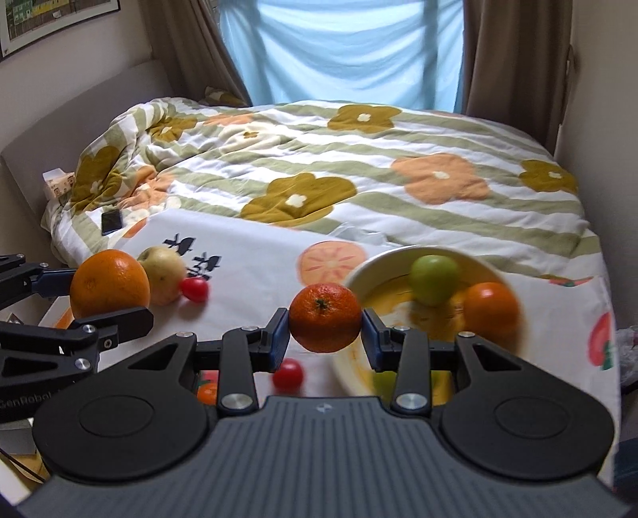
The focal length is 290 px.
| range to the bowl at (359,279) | 30.2 centimetres. |
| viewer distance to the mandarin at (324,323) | 12.1 centimetres. |
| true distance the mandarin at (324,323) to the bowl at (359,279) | 18.4 centimetres. |
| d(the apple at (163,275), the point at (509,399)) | 34.2 centimetres. |
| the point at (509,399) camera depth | 5.1 centimetres. |
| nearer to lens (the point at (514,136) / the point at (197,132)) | The point at (514,136). |
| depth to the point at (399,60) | 126.2 centimetres. |
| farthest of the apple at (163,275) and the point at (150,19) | The point at (150,19). |
